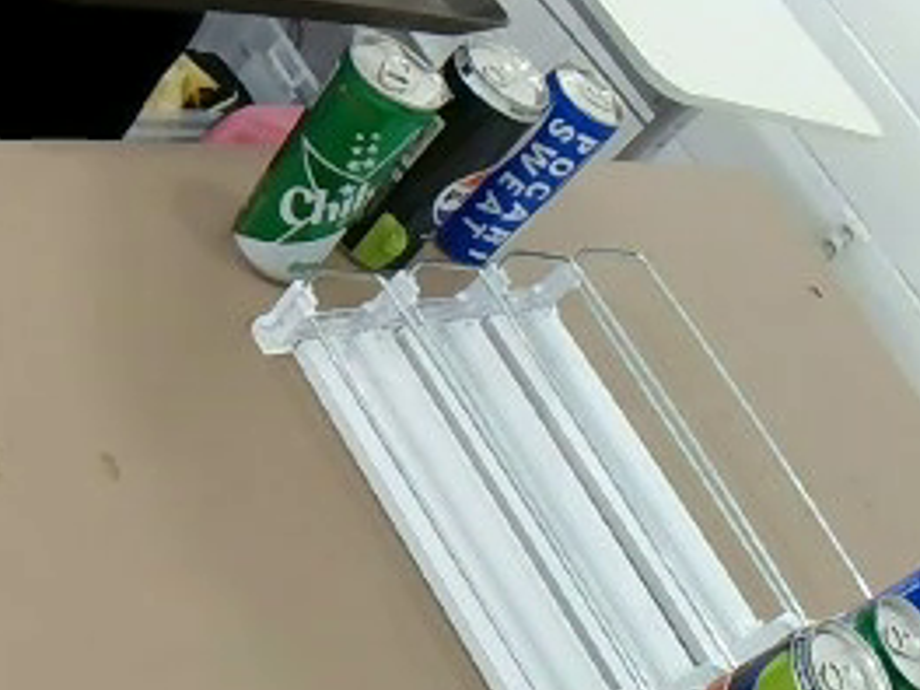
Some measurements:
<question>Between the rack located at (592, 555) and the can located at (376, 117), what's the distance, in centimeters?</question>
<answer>around 25.5 cm</answer>
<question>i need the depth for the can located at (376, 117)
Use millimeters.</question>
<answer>around 561 mm</answer>
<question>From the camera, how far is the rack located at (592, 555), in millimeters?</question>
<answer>around 671 mm</answer>
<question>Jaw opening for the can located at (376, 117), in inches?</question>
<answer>around 1.9 in</answer>
